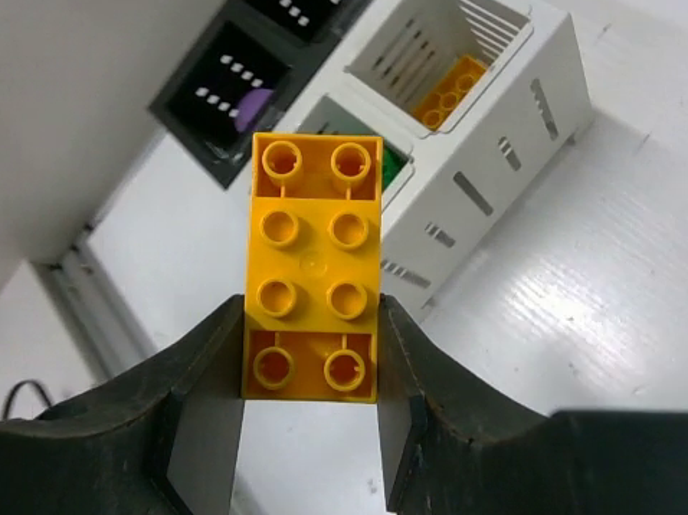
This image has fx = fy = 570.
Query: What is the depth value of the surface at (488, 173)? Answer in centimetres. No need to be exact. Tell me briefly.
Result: Measured from the camera, the surface at (488, 173) is 32 cm away.
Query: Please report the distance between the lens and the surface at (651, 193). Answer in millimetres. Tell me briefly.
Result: Measured from the camera, the surface at (651, 193) is 357 mm away.
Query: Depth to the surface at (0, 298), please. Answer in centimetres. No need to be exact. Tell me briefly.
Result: Relative to the camera, the surface at (0, 298) sits at a depth of 63 cm.
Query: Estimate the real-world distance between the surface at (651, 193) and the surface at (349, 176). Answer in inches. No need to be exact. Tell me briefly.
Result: Going straight from the surface at (651, 193) to the surface at (349, 176) covers 11 in.
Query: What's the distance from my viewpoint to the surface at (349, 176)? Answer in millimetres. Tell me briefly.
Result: The camera sees the surface at (349, 176) at a depth of 147 mm.
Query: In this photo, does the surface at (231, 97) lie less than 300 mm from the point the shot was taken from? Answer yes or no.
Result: No
